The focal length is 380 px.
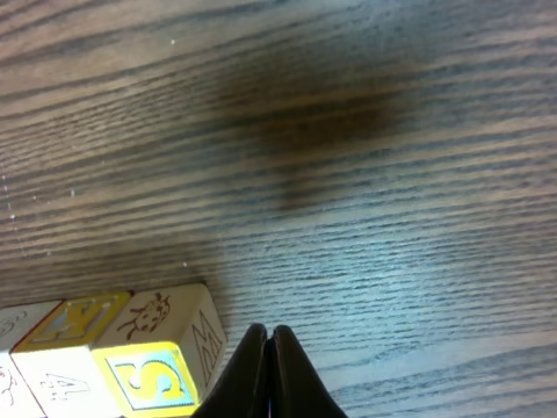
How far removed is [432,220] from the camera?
11.6 cm

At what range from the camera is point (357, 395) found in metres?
0.146

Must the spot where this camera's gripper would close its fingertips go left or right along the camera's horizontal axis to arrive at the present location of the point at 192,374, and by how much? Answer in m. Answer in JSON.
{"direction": "left", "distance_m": 0.023}

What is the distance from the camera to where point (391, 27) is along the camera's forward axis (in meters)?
0.098

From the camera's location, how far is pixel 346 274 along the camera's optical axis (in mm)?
127

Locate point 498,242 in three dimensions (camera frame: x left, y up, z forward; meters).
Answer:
(-0.067, -0.010, 0.117)

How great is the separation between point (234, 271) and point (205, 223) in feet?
0.065

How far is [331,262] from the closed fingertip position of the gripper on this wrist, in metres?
0.041

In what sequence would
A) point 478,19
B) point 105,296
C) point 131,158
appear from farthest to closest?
point 105,296 → point 131,158 → point 478,19

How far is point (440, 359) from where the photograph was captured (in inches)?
5.33

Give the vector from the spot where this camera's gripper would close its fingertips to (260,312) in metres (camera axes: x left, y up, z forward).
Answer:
(0.004, -0.003, 0.042)

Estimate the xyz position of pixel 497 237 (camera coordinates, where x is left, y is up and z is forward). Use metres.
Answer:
(-0.067, -0.009, 0.116)

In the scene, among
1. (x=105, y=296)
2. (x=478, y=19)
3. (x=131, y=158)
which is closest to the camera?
(x=478, y=19)

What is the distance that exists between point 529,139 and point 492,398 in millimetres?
96

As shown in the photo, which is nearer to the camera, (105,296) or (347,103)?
(347,103)

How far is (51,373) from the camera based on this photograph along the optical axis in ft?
0.387

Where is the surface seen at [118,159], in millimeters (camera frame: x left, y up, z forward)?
(52, 16, 121)

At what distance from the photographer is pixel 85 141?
0.119 meters

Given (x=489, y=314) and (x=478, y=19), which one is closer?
(x=478, y=19)

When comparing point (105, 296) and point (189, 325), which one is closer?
point (189, 325)

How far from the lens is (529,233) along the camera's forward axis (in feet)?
0.376

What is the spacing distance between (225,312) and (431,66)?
0.342ft

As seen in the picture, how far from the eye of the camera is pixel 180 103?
0.112 metres

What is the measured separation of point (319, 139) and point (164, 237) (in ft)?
0.205

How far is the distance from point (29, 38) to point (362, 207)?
0.369ft

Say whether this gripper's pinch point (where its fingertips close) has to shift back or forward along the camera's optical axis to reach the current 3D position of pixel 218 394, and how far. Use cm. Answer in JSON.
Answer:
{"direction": "back", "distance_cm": 3.4}
